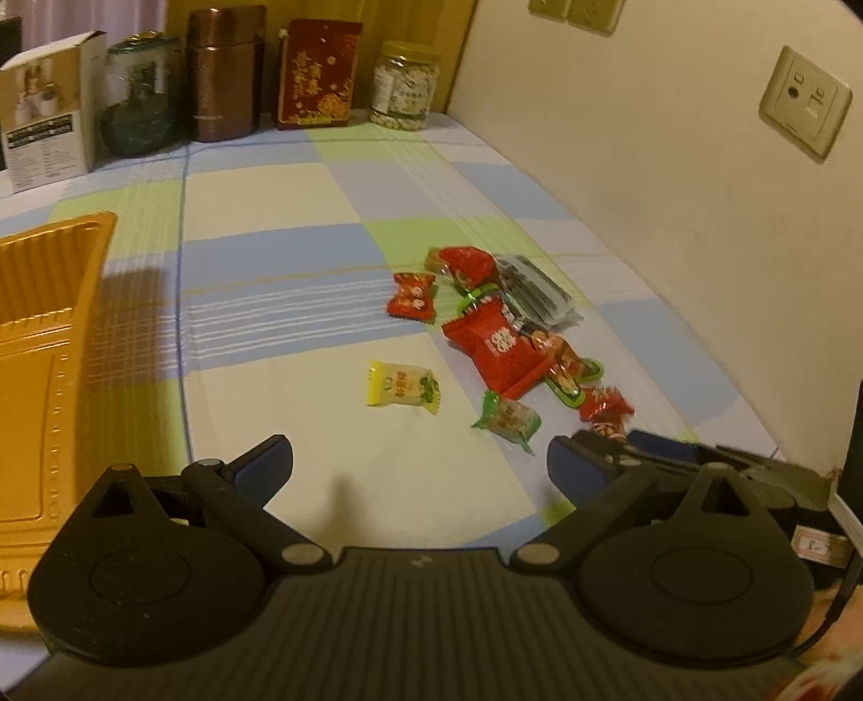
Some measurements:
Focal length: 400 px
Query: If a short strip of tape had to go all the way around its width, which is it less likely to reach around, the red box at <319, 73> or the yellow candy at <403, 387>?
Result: the red box
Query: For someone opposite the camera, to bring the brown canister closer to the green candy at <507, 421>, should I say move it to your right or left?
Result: left
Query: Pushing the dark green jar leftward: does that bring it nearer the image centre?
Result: no
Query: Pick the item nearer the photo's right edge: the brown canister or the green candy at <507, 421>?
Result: the green candy
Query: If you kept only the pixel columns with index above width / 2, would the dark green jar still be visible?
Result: no
